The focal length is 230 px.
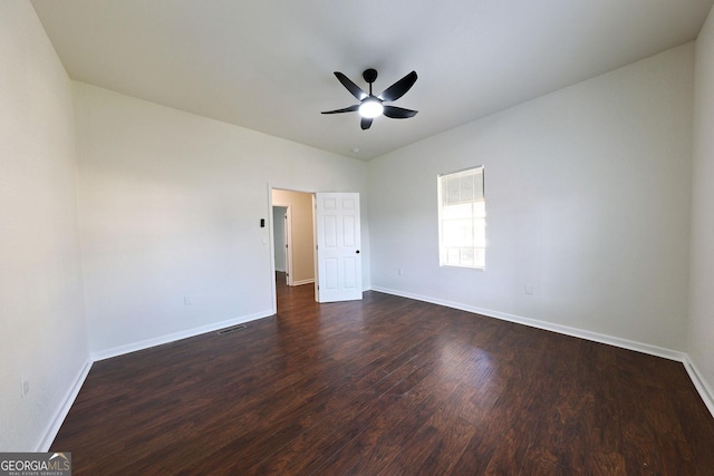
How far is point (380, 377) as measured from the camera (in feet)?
6.91

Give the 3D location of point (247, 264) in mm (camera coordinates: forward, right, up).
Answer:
(3629, -1702, -415)

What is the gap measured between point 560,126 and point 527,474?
3387 millimetres

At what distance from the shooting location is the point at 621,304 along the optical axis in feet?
8.19

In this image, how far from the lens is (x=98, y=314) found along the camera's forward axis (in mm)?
2543

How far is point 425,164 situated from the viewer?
13.9 feet

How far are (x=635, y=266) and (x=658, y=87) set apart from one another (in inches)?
69.3

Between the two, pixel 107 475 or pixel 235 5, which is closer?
pixel 107 475

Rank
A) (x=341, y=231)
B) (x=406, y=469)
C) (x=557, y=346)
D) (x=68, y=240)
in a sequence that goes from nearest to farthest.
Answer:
1. (x=406, y=469)
2. (x=68, y=240)
3. (x=557, y=346)
4. (x=341, y=231)

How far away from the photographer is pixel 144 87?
8.43 feet

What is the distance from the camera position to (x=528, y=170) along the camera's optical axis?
307 centimetres

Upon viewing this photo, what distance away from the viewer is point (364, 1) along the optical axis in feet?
5.49

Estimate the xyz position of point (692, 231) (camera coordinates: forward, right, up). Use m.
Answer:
(2.12, 3.04, 0.06)

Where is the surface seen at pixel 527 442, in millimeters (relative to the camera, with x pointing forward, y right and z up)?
(1437, 1043, -1252)

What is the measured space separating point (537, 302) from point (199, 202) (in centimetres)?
470

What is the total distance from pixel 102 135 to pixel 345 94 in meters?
2.72

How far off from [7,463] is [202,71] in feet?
9.92

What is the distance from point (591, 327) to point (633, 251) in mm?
932

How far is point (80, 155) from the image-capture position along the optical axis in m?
2.46

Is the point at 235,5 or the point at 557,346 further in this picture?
the point at 557,346

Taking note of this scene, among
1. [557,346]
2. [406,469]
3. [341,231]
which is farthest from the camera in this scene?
[341,231]

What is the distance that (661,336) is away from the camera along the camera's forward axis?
7.56 feet
